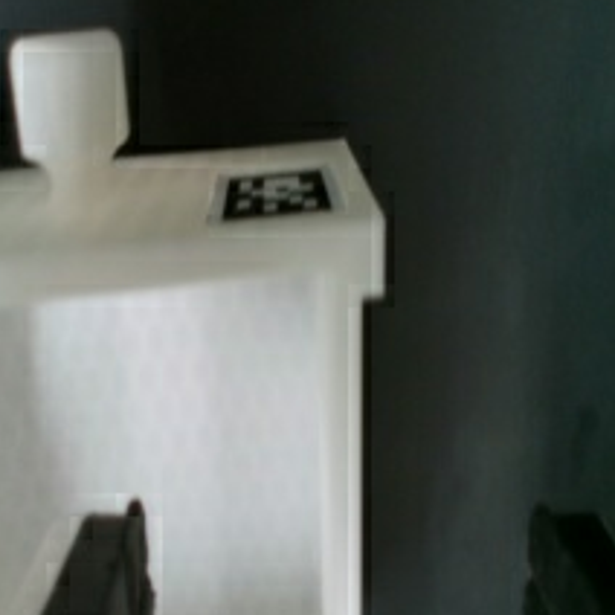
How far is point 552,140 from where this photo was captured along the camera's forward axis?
118 millimetres

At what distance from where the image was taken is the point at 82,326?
0.12 meters

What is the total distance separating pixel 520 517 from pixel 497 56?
78 mm

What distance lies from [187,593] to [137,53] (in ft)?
0.28

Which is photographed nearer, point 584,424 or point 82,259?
point 82,259

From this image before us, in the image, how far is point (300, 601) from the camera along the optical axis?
5.39 inches

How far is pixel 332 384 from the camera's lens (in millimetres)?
80

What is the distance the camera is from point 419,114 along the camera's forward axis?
114 millimetres

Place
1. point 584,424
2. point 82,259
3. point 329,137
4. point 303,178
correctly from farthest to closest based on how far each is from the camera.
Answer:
point 584,424 > point 329,137 > point 303,178 > point 82,259

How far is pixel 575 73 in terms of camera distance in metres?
0.12

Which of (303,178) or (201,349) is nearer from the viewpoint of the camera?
(303,178)

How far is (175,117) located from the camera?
109 millimetres

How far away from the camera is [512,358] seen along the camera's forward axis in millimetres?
130

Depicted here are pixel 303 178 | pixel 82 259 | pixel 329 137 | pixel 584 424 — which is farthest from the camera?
pixel 584 424

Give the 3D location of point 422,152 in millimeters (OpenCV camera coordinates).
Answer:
(29, -22, 116)

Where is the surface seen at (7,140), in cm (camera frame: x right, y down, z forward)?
(-7.0, -2.2, 10.7)

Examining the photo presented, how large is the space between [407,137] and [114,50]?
0.223 feet

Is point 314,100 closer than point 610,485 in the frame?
Yes

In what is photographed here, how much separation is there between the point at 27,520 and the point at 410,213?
113 mm

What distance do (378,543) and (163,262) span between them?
0.09m

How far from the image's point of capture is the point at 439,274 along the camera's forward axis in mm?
123

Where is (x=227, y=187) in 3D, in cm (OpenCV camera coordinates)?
(-1.6, -1.4, 9.2)
